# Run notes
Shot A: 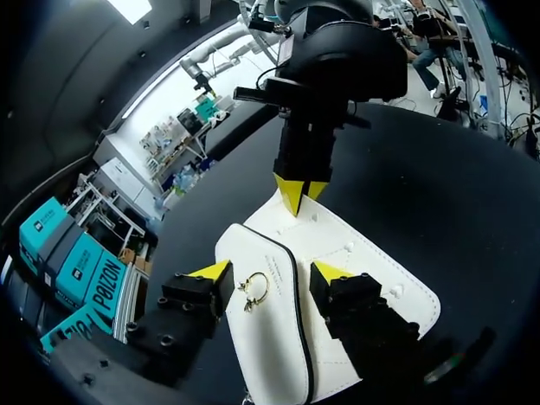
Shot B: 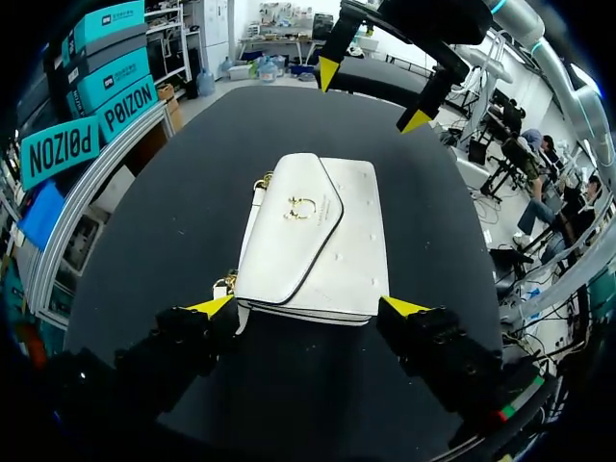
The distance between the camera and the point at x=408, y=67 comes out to 2787 millimeters.
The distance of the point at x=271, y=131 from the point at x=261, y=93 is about 287 millimeters.
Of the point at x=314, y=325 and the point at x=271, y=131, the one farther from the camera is the point at x=271, y=131.
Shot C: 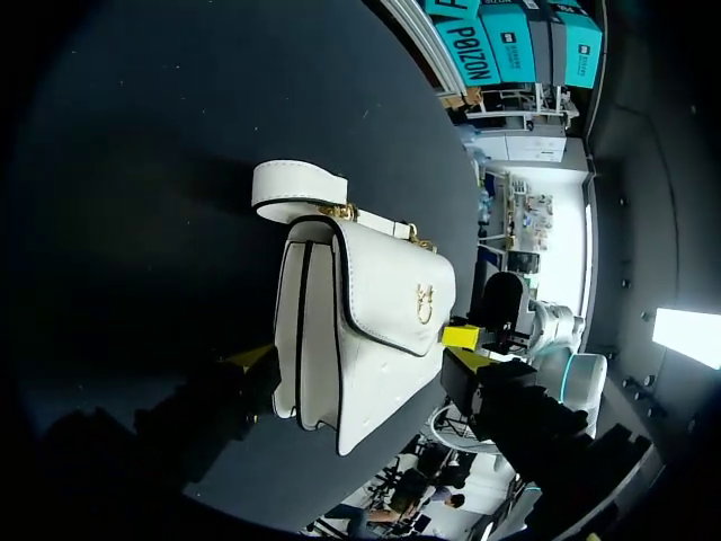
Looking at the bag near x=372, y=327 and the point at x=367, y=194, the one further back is the point at x=367, y=194.
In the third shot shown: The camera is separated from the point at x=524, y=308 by 274 millimeters.
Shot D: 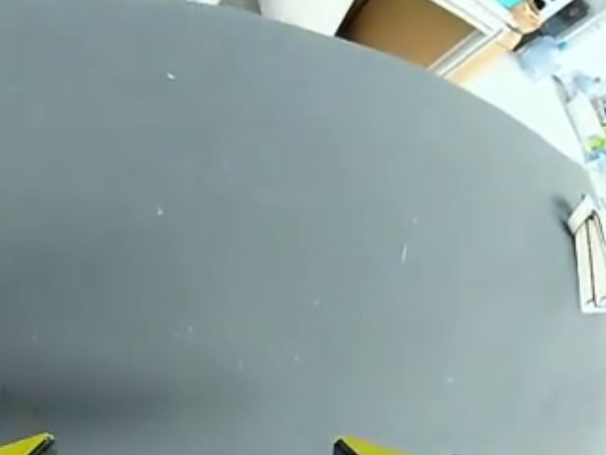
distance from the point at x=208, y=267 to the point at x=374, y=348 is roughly 122 millimeters
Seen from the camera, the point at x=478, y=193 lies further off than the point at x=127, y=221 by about 171 millimeters.
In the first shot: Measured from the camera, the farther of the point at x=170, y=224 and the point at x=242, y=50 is the point at x=242, y=50.
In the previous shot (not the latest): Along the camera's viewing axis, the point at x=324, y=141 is 159 millimeters out.
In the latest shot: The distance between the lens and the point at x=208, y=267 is 216 millimeters.
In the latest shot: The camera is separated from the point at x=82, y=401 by 160 millimeters.
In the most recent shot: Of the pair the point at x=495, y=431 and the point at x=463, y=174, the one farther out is the point at x=463, y=174.
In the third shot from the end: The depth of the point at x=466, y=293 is 225 millimeters.
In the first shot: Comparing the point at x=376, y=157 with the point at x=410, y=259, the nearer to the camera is the point at x=410, y=259.
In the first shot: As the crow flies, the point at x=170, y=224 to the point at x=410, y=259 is 658 millimeters.
